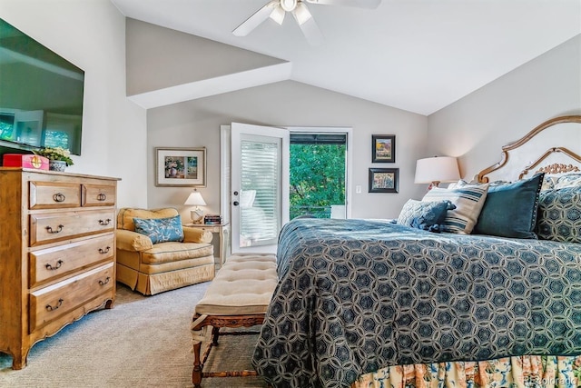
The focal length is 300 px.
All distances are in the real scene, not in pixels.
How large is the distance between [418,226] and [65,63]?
10.4 feet

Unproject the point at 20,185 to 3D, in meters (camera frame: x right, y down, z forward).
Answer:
(-1.55, -0.05, 1.71)

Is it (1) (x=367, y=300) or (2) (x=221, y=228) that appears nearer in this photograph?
(1) (x=367, y=300)

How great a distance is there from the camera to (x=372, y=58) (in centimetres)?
334

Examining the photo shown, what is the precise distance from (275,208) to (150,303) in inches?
83.8

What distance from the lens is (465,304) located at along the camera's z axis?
1.33 meters

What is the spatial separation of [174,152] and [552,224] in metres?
4.23

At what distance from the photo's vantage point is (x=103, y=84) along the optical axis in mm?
3322

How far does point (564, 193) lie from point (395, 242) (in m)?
1.15

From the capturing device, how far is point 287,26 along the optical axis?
312 cm

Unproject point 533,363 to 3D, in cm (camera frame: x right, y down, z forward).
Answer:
(110, 77, 136)

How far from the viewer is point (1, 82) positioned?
1.96 metres

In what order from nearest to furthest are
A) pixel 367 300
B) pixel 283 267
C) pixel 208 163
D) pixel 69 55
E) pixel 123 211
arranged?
pixel 367 300, pixel 283 267, pixel 69 55, pixel 123 211, pixel 208 163

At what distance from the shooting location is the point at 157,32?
3850 mm

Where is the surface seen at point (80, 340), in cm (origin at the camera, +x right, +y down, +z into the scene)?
(-146, 102, 208)

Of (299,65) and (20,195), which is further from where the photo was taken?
(299,65)

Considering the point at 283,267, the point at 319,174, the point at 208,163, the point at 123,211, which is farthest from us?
the point at 319,174

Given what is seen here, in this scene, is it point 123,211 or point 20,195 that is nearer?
point 20,195

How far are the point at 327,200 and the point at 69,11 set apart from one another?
222 inches

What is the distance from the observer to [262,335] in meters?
1.33

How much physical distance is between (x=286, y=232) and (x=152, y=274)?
1579 mm

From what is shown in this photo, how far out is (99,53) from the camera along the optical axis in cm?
325

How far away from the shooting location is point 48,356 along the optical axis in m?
1.87
